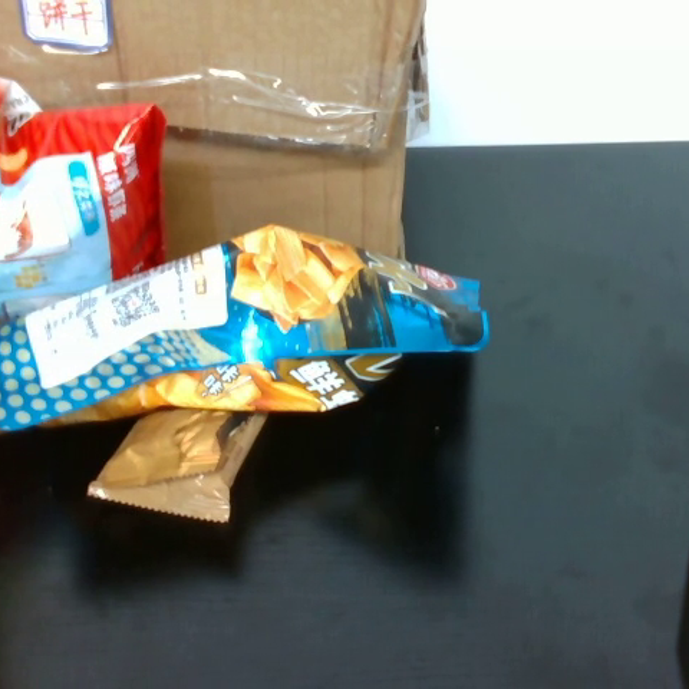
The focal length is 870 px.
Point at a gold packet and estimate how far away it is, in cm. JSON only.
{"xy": [178, 462], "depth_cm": 36.2}
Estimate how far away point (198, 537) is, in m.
0.361
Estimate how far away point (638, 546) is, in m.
0.356
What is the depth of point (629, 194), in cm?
54.9
